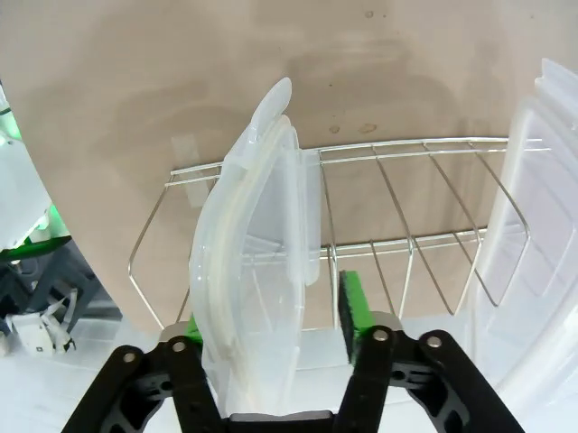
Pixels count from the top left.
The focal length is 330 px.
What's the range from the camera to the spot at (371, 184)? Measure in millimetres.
Approx. 240 millimetres
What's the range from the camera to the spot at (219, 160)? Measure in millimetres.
Approx. 231 millimetres
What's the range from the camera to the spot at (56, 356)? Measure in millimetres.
Approx. 1504 millimetres
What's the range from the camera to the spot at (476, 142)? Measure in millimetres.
Approx. 214 millimetres
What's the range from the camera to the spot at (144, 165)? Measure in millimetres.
Approx. 234 millimetres
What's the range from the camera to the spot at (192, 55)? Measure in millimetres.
Approx. 185 millimetres
